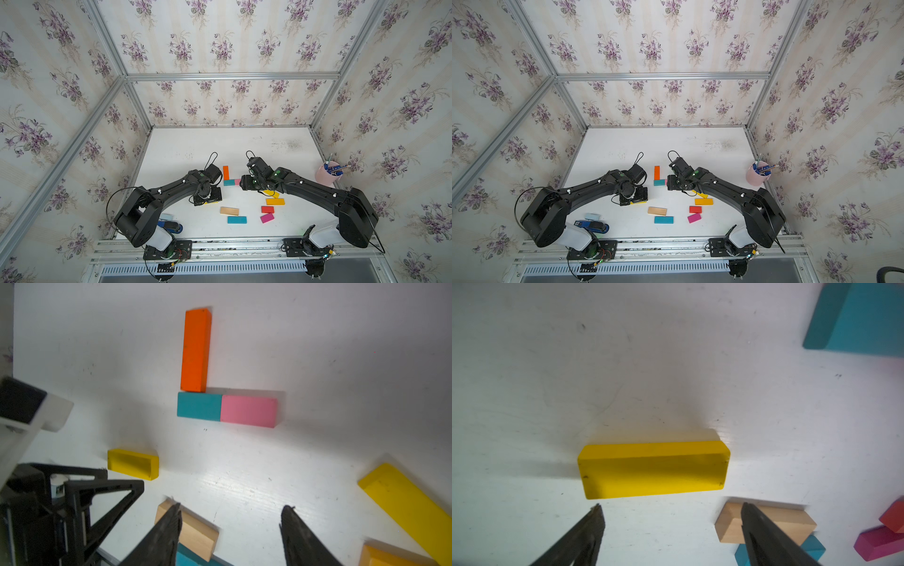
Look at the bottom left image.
Q: please estimate depth for the pink block at (248, 410)
Answer in inches. Just the number.
A: 6.3
Q: please estimate depth for the short teal block at (199, 405)
Answer in inches. Just the number.
A: 7.1
Q: please estimate depth for the orange block at (195, 350)
Answer in inches. Just the number.
A: 7.0
Q: What is the vertical displacement of the pink block at (248, 410) from the gripper axis in the gripper's frame? Answer in inches.
A: 1.1 up
Q: what's the side-to-side gap from the fingers to the short teal block at (199, 405)
Answer in inches.
A: 1.2 to the left
Q: You're trying to reach the orange block at (195, 350). Move left or right?
A: left
Q: Quick one: in the hand's frame, is the short teal block at (199, 405) up or down from the tool line, and how far? Answer in inches.
A: 1.0 up
